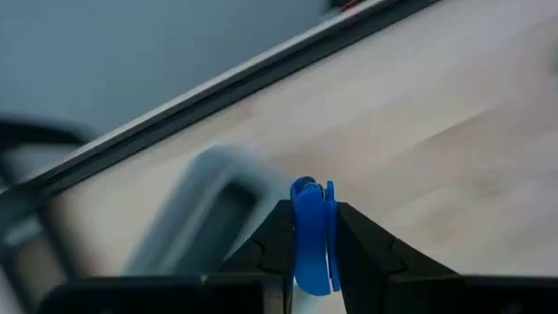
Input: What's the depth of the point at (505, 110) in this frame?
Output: 269 millimetres.
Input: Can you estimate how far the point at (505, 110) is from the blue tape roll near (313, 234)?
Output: 274 millimetres.
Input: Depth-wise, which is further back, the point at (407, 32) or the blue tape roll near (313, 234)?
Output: The point at (407, 32).
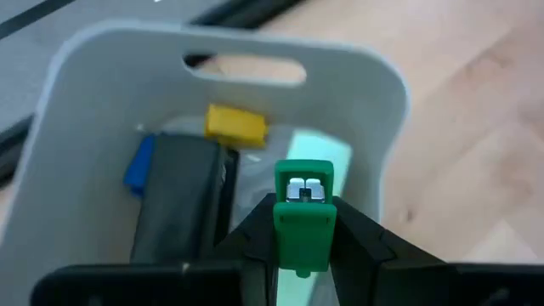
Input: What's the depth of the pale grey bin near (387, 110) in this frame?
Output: 118 millimetres.
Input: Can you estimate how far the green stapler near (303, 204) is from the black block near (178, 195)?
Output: 64 millimetres.
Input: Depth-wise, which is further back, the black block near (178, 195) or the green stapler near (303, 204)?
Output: The black block.
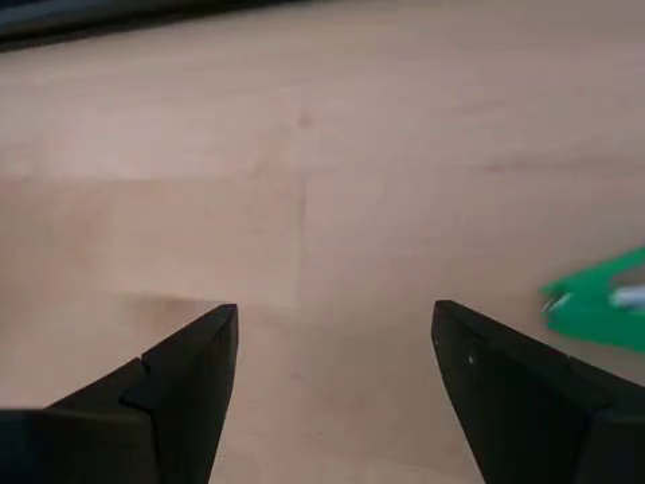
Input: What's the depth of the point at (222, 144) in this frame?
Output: 167 millimetres.
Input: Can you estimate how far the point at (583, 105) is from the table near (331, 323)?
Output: 102 millimetres.
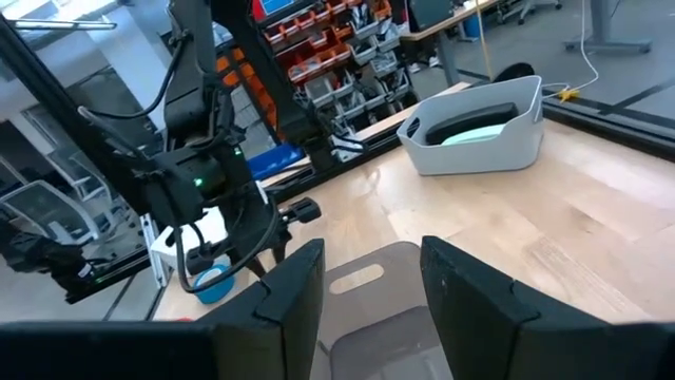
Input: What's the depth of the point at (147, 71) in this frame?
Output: 4360 millimetres.
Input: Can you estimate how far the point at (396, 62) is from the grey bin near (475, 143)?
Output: 1886 millimetres.
